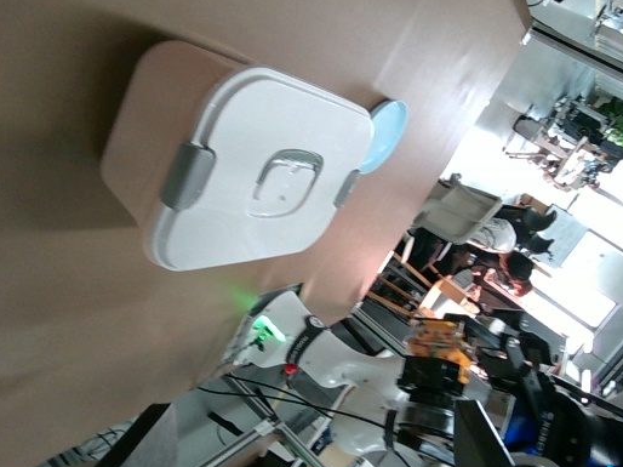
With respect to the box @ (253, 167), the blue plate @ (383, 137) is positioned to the right in the frame.
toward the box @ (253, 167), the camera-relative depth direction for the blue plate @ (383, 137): closer
